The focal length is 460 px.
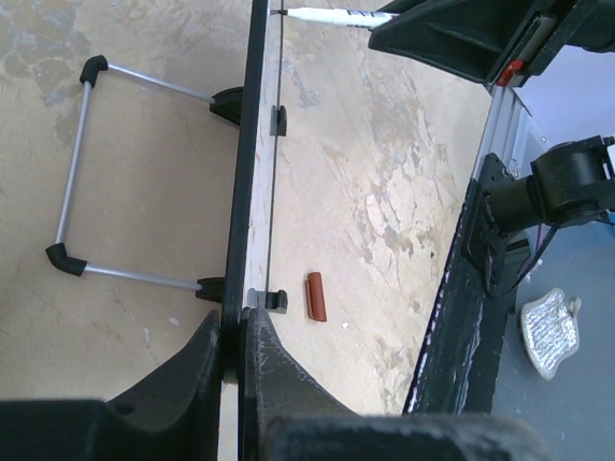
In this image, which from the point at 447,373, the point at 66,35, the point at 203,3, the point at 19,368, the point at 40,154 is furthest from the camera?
the point at 447,373

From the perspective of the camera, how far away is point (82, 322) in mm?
270

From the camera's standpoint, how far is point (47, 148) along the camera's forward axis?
287mm

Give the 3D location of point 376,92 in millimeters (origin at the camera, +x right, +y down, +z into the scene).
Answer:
(80, -162, 557)

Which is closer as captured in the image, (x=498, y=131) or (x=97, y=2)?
(x=97, y=2)

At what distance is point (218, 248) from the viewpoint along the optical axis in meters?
0.35

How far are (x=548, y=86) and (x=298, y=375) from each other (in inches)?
33.17

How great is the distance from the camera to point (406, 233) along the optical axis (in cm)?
51.4

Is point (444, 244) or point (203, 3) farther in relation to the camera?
point (444, 244)

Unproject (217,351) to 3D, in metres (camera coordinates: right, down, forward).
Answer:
(-0.020, 0.028, 0.103)

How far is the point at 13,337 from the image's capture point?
0.24m

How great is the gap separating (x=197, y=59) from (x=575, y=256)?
26.48 inches

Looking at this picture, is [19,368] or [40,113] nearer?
[19,368]

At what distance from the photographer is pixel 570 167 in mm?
529

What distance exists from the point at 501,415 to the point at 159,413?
1.756ft

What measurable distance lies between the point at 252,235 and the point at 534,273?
0.62 meters

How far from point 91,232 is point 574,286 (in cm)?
71.0

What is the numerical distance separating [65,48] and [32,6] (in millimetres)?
35

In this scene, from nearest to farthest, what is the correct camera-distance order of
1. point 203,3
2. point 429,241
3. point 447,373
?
point 203,3 < point 447,373 < point 429,241

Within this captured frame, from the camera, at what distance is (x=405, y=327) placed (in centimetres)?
46.9

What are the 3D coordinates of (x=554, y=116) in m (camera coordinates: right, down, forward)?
(0.415, -0.193, 0.823)

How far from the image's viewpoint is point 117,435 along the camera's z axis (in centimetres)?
3.7

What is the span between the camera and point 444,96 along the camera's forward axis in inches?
26.18
